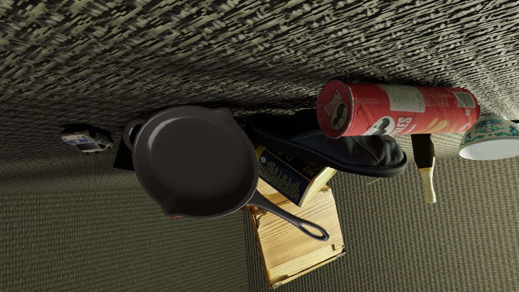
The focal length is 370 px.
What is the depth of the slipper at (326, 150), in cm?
56.9
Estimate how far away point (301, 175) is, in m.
0.592
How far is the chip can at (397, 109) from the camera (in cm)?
50.9
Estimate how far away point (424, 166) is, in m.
0.840
